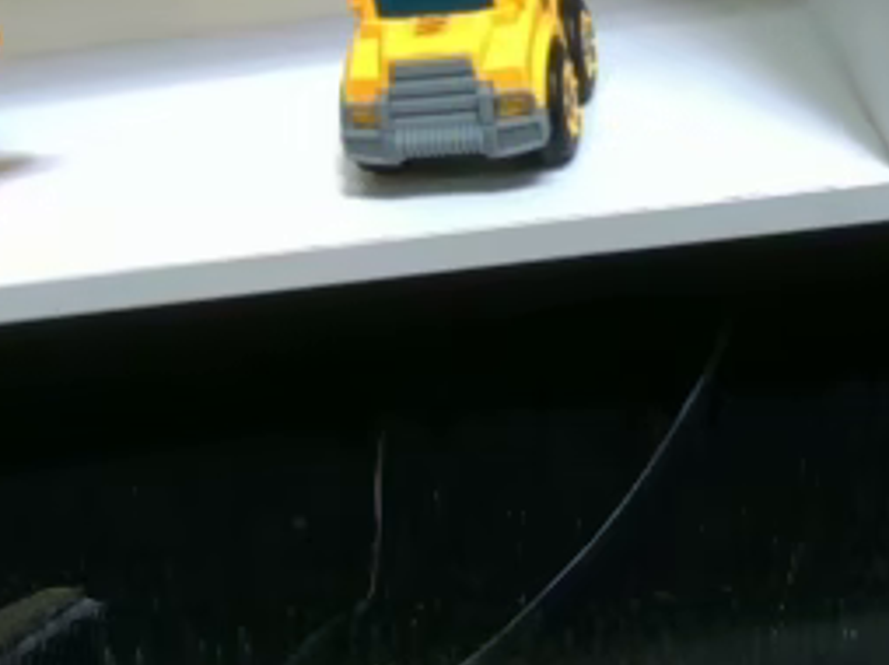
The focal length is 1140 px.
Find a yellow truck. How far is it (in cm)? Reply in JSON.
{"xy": [467, 85], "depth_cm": 30.2}
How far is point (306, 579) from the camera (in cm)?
33.1
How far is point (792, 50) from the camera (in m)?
0.375
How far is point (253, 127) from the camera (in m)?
0.373
